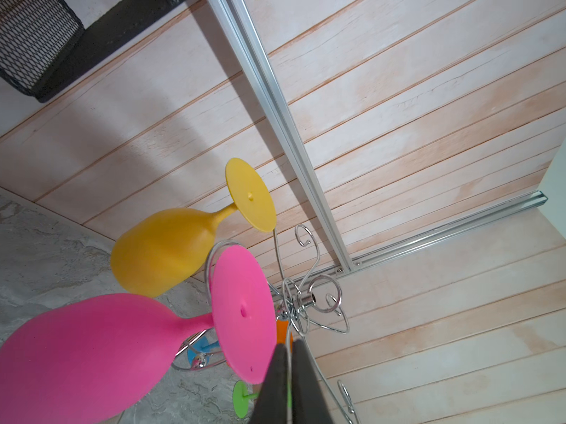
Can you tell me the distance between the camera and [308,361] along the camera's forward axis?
0.261ft

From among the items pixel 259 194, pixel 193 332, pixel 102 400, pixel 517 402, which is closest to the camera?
pixel 102 400

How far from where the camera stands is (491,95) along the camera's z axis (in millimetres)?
425

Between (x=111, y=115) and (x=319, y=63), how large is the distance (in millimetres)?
280

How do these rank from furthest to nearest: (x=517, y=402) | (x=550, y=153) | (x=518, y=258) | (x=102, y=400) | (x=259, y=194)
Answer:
(x=518, y=258) > (x=550, y=153) > (x=517, y=402) > (x=259, y=194) > (x=102, y=400)

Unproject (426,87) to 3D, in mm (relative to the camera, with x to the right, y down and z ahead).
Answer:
(237, -190, 389)

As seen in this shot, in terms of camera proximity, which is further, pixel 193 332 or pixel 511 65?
pixel 511 65

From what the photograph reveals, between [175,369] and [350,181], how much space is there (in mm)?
491

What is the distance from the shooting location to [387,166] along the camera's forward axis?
50.5 centimetres

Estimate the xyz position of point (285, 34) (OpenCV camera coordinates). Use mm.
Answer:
(3, -200, 294)

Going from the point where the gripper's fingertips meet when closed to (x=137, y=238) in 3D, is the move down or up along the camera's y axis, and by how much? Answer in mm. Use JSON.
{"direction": "up", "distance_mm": 27}

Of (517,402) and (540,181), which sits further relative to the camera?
(540,181)

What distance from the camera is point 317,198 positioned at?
0.461 metres

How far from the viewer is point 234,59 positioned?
301mm

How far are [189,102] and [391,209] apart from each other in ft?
1.715

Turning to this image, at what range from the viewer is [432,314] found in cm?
64.9

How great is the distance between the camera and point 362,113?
40.1cm

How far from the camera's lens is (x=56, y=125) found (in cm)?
30.8

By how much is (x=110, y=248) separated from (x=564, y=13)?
2.630 ft

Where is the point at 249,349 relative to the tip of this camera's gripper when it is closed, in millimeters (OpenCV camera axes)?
(-21, 22, 45)

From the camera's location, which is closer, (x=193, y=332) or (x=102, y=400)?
(x=102, y=400)

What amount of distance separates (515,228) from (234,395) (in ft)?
2.904

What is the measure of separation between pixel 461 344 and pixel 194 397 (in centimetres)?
65.6

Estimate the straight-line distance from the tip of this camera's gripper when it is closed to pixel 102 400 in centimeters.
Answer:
9.8

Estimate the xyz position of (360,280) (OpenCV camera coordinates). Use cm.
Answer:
(25.3, 20.8, 76.0)

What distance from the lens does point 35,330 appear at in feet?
0.389

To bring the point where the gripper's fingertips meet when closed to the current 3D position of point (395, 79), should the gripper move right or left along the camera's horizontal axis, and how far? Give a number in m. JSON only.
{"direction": "right", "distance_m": 0.172}
